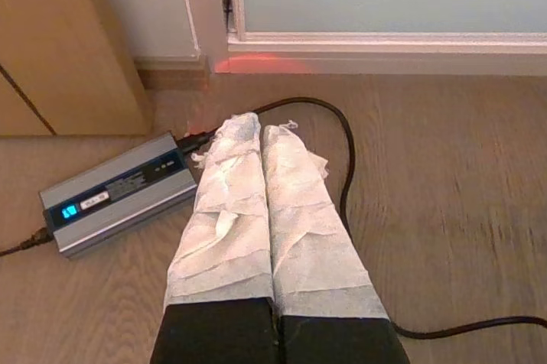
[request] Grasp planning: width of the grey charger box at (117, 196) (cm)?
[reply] 11.2 centimetres
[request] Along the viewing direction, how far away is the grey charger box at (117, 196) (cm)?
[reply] 75.0 centimetres
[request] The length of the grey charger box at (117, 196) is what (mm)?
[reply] 226 millimetres
